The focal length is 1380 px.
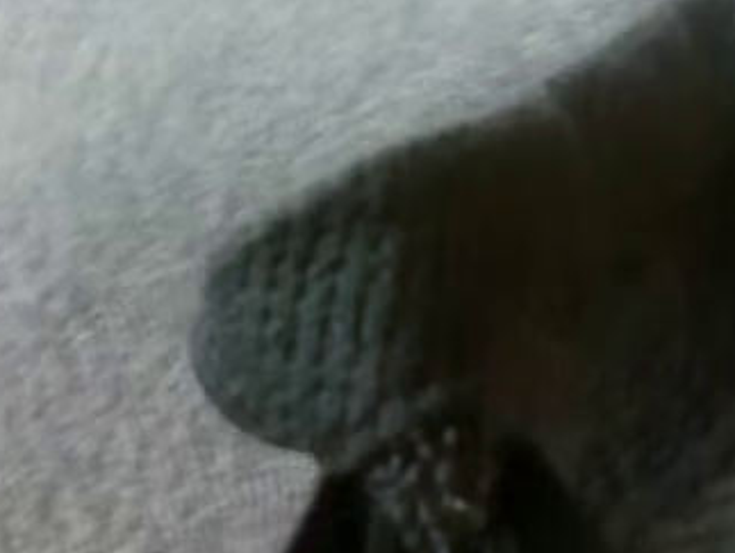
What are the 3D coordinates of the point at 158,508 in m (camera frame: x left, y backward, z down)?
(0.036, -0.245, 0.040)

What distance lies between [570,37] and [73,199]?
96 mm

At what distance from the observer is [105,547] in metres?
0.245

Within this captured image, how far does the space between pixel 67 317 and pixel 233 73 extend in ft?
0.177

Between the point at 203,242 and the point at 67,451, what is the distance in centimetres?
4.4

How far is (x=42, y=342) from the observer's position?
0.253m

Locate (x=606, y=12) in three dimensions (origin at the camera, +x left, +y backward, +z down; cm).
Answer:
(-4.3, -24.8, -4.8)

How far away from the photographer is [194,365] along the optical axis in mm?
248

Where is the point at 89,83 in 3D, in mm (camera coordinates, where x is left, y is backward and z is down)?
(52, -260, -36)

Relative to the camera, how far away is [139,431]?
0.813 feet

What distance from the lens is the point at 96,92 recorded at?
26.0cm

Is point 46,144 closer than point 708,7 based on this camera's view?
No

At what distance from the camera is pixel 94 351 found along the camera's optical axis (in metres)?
0.251

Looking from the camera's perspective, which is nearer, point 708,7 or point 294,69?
point 708,7

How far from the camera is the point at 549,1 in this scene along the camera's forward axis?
0.250 metres

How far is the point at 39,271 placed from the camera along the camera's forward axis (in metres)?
0.256

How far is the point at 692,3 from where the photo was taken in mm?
230

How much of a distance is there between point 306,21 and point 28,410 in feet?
0.285

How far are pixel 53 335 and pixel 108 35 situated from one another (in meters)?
0.058
